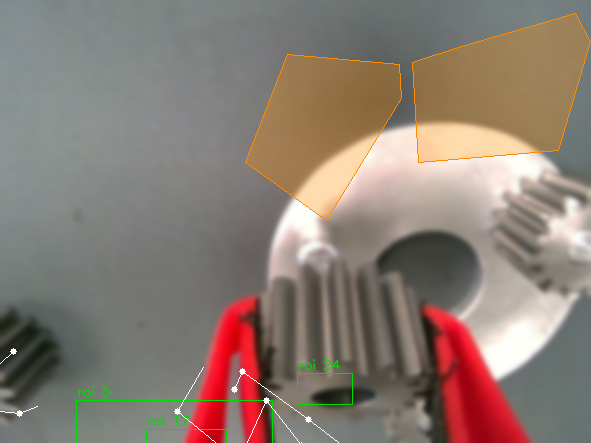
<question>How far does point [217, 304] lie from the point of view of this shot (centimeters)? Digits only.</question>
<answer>17.2</answer>
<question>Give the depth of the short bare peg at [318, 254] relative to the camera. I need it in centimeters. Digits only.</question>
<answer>12.2</answer>
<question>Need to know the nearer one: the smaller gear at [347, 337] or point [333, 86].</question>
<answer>smaller gear at [347, 337]</answer>
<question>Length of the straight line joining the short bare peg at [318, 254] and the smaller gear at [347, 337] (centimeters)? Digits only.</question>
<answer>4.8</answer>
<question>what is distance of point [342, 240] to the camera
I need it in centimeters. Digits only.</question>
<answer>15.4</answer>
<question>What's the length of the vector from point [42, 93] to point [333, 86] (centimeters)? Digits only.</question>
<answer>11.3</answer>
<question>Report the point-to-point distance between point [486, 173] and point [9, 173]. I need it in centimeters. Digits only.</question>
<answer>19.8</answer>
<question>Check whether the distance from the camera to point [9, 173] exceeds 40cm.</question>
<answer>No.</answer>
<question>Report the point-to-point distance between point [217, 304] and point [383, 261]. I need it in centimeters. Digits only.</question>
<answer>8.1</answer>
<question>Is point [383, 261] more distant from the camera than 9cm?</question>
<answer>Yes.</answer>
